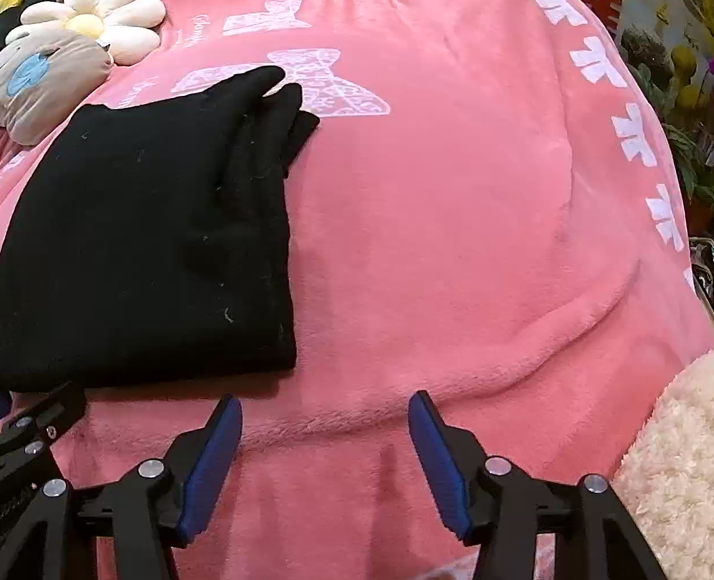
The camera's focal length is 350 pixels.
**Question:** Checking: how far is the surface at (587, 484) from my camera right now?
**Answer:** 65 millimetres

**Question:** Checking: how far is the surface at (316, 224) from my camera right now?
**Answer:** 203 millimetres

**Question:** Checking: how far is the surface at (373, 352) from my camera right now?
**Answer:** 159 millimetres

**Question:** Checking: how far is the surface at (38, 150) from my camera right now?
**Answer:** 399 millimetres

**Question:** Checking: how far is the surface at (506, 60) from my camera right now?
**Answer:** 461 millimetres

